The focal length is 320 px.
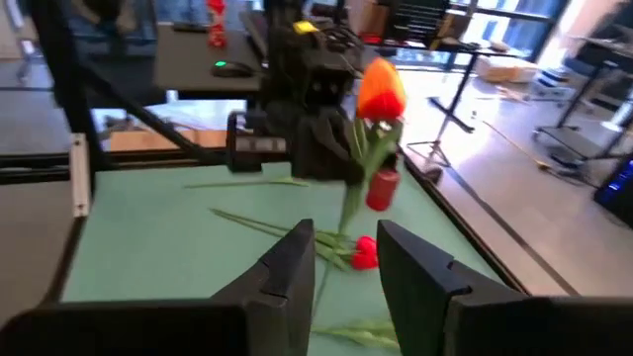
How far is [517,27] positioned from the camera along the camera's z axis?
4.721 metres

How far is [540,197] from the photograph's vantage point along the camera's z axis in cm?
252.6

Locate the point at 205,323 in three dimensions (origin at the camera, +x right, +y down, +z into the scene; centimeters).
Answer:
(-1.3, 1.6, 3.5)

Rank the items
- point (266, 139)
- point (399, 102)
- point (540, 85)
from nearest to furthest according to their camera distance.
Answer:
point (399, 102)
point (266, 139)
point (540, 85)

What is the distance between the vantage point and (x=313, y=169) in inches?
11.49

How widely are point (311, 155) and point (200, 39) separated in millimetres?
1225

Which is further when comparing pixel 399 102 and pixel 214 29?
pixel 214 29

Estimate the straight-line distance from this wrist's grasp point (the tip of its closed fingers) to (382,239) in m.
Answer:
0.013

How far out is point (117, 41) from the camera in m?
1.825

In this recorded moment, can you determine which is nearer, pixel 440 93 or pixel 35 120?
pixel 35 120

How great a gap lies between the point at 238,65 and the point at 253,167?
867 millimetres

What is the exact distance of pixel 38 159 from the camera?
64.1cm

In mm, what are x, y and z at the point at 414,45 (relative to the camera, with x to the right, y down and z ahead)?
(699, -1004, 2437)

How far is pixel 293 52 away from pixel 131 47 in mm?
2012

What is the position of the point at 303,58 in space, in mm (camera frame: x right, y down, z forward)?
(-19, -116, 311)

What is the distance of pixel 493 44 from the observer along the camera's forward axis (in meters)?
2.943

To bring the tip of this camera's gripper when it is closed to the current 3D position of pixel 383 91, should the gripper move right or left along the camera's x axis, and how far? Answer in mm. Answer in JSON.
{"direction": "right", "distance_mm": 29}

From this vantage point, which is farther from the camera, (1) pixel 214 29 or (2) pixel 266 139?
(1) pixel 214 29

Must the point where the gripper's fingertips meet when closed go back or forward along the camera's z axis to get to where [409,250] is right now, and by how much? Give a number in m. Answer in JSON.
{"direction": "back", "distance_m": 0.029}

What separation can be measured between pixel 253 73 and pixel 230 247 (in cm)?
69.5

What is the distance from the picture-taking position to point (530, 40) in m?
4.877

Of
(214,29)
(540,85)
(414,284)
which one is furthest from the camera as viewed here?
(540,85)

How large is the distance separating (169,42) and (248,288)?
1.371 meters

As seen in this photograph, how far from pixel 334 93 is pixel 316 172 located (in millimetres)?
84

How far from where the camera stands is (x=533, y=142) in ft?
10.890

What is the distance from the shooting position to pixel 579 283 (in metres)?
1.846

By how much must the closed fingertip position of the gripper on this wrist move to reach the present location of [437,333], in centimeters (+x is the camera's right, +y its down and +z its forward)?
(1.3, 1.3, -4.4)
